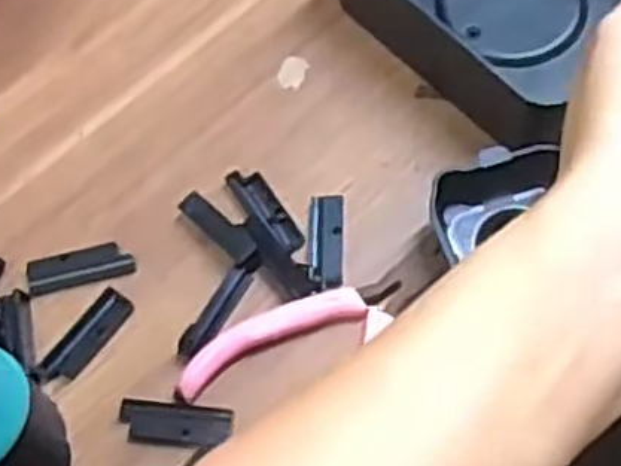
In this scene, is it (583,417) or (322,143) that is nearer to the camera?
(583,417)

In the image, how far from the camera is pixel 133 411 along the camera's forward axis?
31.4 centimetres

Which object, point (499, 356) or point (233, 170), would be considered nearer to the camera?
point (499, 356)

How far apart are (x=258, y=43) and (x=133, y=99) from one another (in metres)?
0.05

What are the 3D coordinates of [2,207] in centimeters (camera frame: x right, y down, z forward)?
(-10.9, -0.9, 34.9)

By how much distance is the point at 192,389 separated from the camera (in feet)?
1.01

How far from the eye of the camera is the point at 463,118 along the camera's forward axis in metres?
0.35

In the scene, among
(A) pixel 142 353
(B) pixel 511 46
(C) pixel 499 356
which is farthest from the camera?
(B) pixel 511 46

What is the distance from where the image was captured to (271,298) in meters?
0.33

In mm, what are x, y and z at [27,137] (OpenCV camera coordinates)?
(-104, -35, 362)

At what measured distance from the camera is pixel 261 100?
0.36 meters

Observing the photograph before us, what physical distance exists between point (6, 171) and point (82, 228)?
0.04 m

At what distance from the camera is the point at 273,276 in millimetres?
330

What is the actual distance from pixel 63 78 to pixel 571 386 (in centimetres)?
23.6

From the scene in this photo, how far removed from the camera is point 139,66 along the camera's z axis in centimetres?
37.5

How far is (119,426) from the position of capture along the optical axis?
0.31 meters

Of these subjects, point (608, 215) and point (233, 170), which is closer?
point (608, 215)

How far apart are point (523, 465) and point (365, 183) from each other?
5.81 inches

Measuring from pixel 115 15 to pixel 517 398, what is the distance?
9.64 inches

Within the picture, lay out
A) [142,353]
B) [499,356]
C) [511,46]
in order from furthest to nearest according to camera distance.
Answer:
1. [511,46]
2. [142,353]
3. [499,356]

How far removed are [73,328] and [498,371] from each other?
16.4 cm

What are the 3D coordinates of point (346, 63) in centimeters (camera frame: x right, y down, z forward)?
(1.3, -6.3, 36.3)

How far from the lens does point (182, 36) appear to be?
380mm
